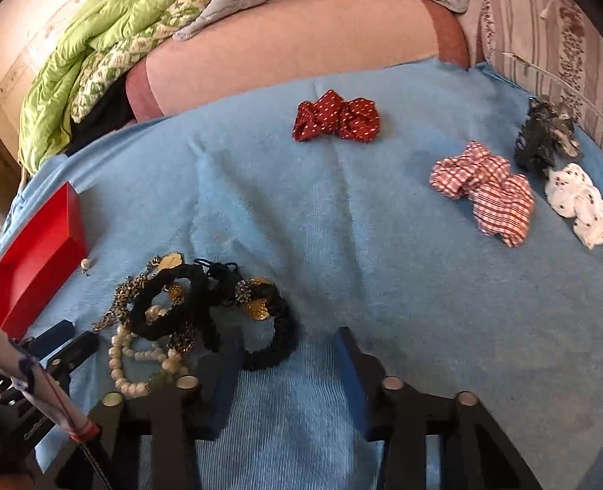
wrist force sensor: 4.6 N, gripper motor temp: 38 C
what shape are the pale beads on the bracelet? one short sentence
The beads are small and round.
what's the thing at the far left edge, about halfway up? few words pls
a red tray or box
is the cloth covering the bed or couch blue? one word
Yes
Does the checked scrunchie at (487, 190) lie farther from the camera than the red dotted scrunchie at (337, 118)? (yes/no)
No.
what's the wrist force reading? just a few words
4.6 N
